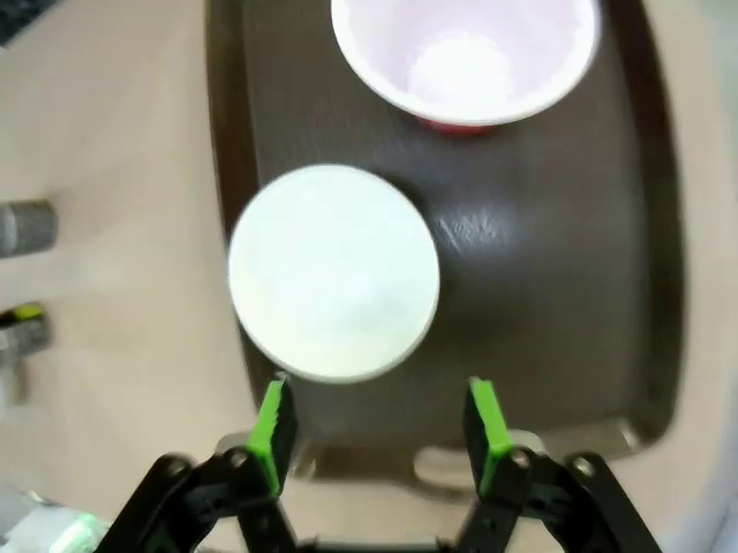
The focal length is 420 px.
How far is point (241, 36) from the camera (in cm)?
24.8
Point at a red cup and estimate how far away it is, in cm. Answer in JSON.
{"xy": [464, 52], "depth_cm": 22.5}
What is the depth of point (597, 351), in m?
0.249
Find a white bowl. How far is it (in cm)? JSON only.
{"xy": [336, 273], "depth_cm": 21.0}
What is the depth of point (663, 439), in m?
0.252
